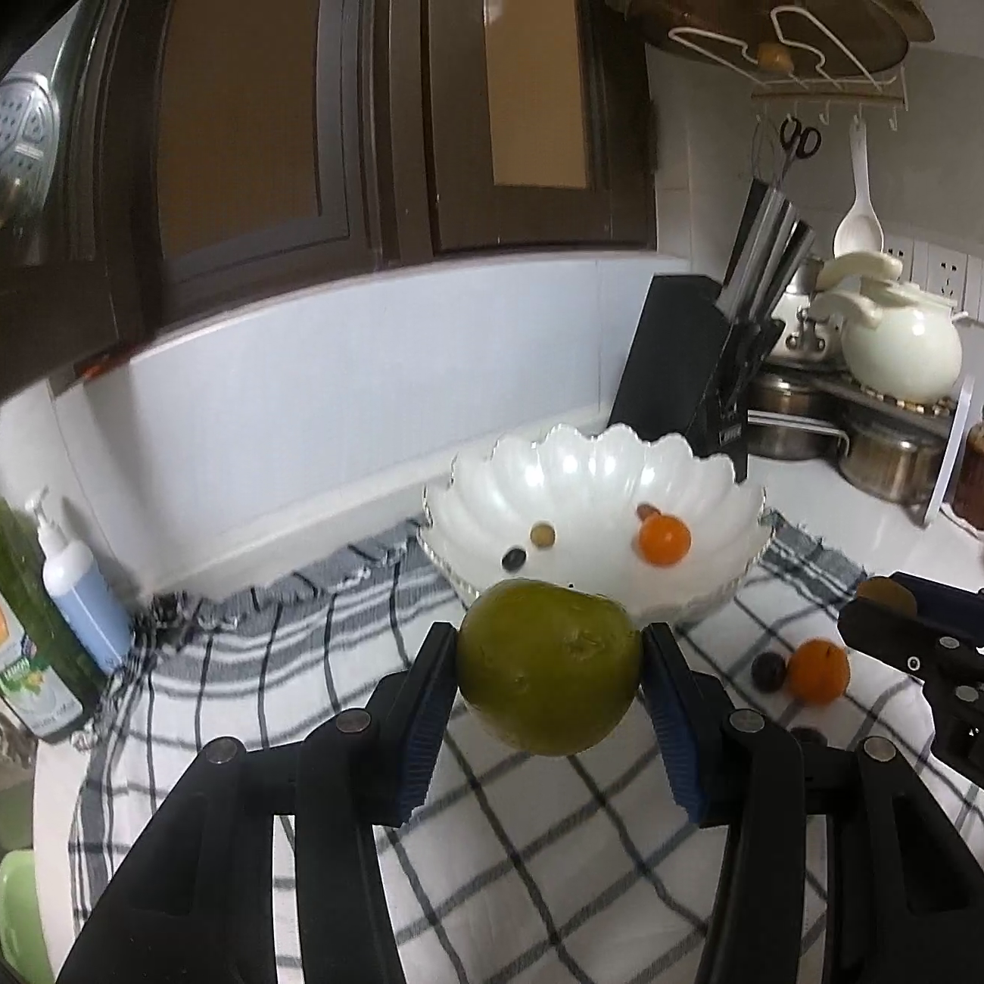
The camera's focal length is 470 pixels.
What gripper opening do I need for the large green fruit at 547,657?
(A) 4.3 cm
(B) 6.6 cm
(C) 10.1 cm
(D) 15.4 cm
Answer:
A
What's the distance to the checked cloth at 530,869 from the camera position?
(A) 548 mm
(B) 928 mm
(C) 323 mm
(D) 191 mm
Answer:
D
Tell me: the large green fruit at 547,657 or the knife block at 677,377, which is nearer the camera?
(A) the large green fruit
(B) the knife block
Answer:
A
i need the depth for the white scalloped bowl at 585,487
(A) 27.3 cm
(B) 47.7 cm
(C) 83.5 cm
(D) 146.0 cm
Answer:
B
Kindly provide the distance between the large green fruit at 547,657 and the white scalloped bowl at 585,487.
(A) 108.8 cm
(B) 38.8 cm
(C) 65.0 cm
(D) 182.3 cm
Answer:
B
